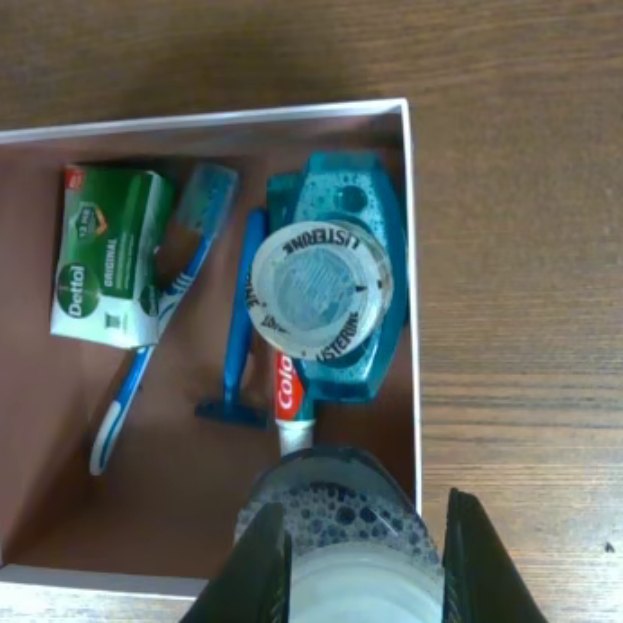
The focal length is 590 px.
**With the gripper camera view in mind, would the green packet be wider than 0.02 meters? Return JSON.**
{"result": true}

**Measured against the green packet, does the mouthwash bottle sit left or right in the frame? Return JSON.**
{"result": "right"}

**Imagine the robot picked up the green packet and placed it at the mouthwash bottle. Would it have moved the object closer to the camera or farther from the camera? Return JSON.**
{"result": "closer"}

